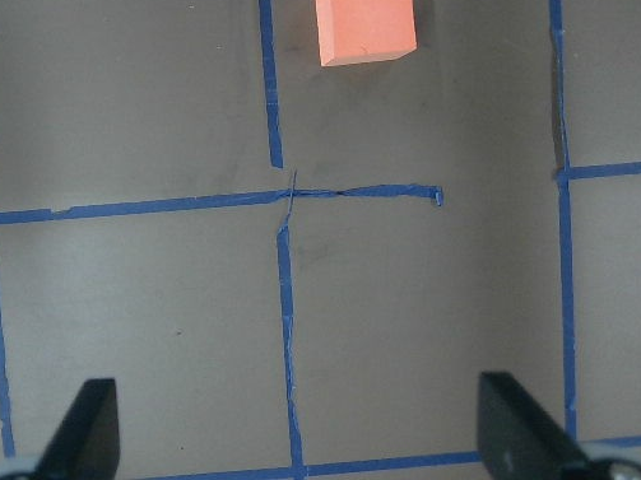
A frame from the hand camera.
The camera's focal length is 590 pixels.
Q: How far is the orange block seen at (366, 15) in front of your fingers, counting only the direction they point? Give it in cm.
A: approx. 28.3cm
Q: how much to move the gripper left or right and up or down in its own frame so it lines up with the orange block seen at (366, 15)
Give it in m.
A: 0.069m to the right and 0.145m up
